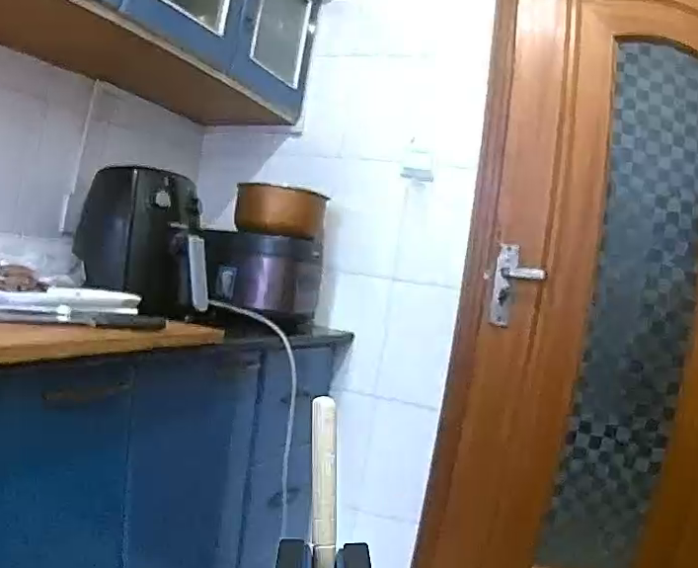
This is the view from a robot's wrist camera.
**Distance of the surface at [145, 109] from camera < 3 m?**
Yes.

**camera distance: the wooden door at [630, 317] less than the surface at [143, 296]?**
No.

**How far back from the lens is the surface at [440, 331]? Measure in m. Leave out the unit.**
1.47

